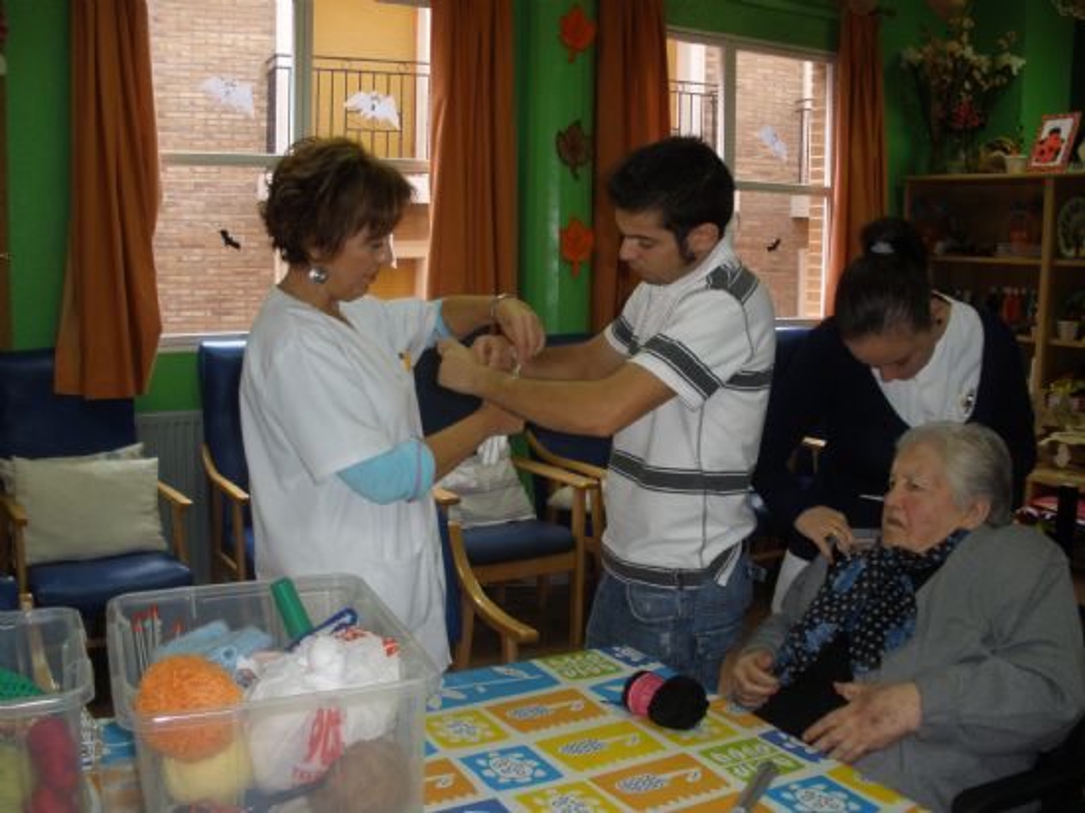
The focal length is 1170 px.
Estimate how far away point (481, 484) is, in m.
4.207
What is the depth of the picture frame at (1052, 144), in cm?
554.7
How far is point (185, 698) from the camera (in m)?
0.996
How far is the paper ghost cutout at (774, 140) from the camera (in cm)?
616.4
